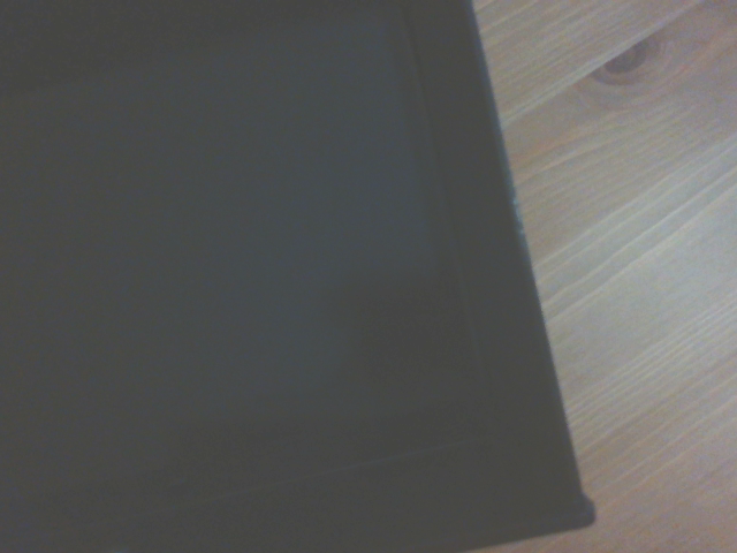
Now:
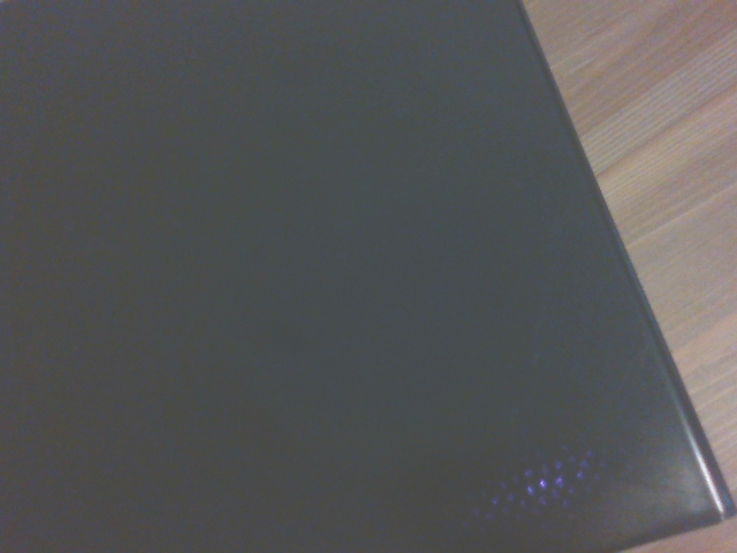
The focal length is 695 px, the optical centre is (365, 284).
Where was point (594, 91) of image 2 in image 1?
out of view
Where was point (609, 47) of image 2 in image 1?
out of view
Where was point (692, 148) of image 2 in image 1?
out of view
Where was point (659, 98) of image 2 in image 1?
out of view
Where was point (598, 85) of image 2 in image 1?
out of view
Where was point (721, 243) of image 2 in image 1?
out of view
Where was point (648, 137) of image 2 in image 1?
out of view
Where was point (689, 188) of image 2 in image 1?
out of view
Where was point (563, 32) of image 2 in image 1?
out of view
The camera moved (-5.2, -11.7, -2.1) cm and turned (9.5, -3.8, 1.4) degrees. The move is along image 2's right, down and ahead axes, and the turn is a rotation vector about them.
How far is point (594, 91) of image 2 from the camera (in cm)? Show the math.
In image 1: out of view, so can't triangulate
Depth ≈ 32.7 cm
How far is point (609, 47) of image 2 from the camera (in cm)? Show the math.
In image 1: out of view, so can't triangulate
Depth ≈ 33.2 cm
